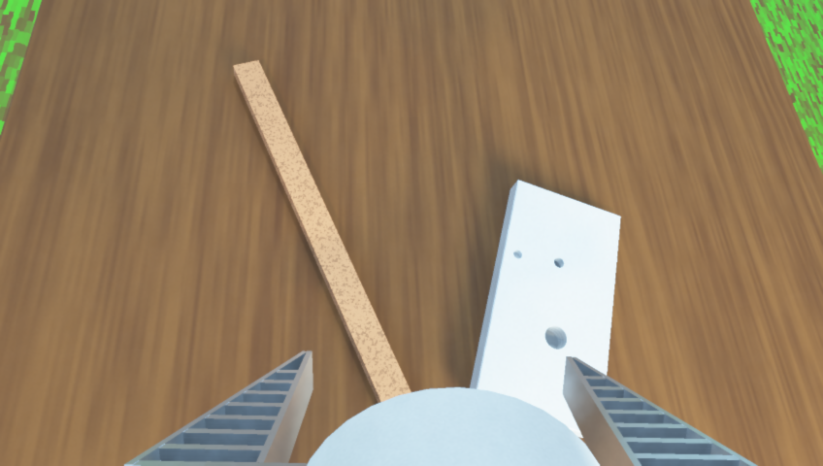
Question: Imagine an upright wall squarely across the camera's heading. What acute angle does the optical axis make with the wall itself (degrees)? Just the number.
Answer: 27

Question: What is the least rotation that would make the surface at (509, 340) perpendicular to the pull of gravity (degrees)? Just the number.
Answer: 0

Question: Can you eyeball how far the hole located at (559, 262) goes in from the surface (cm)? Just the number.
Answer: 0.5

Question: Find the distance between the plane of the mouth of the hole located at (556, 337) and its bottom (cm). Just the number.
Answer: 1.0

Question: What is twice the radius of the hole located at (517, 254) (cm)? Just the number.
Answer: 0.5

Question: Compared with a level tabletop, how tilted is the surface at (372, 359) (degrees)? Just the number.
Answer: 0

